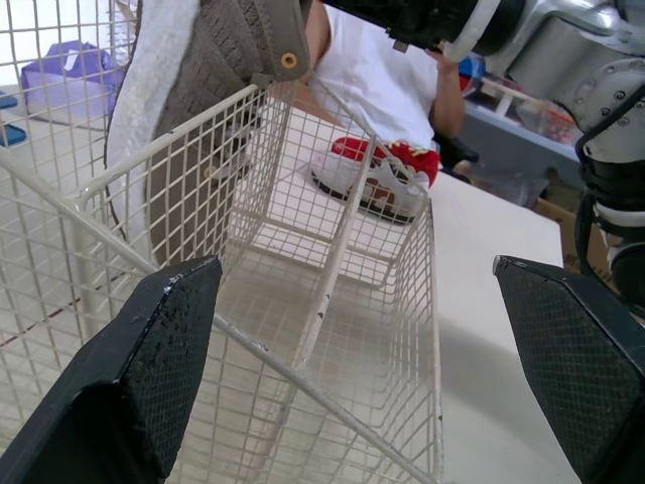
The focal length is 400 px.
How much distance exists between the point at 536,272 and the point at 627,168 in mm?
235

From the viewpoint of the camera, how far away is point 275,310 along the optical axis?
1.099 feet

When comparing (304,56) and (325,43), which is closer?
(304,56)

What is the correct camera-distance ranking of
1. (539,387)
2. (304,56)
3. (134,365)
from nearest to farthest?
(134,365) → (539,387) → (304,56)

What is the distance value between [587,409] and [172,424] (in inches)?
2.79

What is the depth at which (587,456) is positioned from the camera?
0.214 ft

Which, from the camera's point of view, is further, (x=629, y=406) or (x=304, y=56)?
(x=304, y=56)

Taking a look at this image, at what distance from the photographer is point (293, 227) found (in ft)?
1.392

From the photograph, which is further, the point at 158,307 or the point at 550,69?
the point at 550,69

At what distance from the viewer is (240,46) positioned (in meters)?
0.192

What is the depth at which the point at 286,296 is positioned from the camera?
35.0 centimetres

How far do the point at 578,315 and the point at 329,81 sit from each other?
100.6cm

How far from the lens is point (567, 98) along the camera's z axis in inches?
9.84

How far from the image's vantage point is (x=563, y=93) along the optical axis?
0.249 meters

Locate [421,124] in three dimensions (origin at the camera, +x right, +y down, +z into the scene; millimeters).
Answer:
(249, -300, 1033)

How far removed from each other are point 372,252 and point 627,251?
0.228 m

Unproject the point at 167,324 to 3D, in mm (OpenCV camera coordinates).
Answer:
(-27, 14, 68)

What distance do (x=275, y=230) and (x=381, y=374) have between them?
18.6 cm

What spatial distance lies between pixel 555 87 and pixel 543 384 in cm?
23.4

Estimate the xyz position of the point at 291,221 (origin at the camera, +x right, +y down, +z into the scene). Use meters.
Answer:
(-0.037, -0.021, 0.441)

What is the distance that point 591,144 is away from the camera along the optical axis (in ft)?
0.851

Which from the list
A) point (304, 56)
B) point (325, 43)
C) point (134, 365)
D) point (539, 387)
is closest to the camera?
point (134, 365)

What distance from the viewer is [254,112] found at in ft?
0.731
